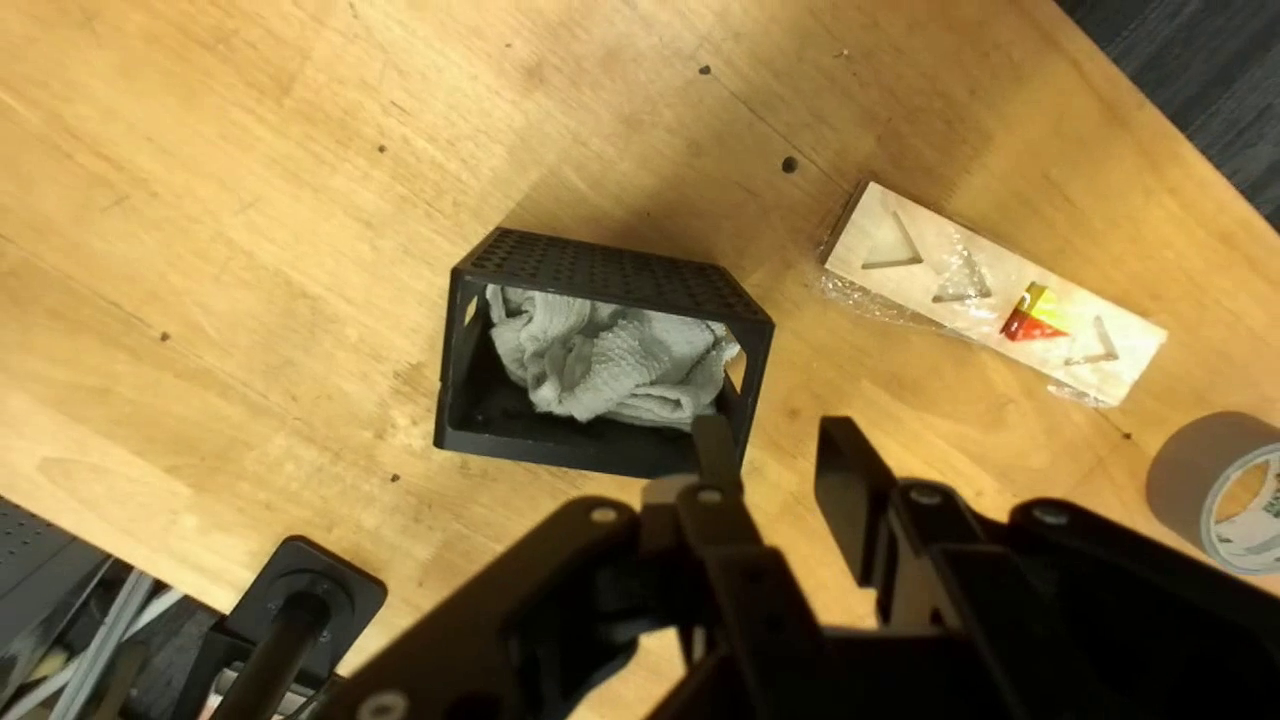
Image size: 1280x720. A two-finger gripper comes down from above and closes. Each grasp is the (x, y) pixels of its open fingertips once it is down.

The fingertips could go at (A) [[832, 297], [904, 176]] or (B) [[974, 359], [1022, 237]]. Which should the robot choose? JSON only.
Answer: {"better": "B", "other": "off_balance"}

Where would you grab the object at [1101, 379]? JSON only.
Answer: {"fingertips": [[957, 355], [1028, 239]]}

